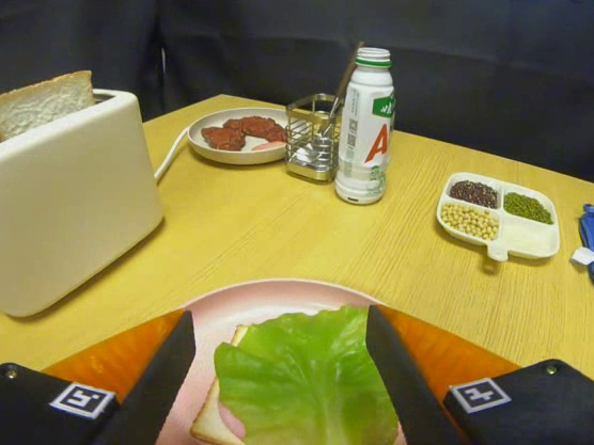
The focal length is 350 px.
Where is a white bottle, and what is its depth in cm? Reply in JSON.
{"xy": [366, 125], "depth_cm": 36.7}
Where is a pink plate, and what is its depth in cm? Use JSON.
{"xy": [274, 298], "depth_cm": 26.6}
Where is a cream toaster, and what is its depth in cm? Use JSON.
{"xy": [44, 206], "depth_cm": 23.1}
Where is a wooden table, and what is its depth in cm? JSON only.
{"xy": [253, 227], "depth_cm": 37.9}
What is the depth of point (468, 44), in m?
0.546
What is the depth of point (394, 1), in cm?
57.1
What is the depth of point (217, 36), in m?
0.793
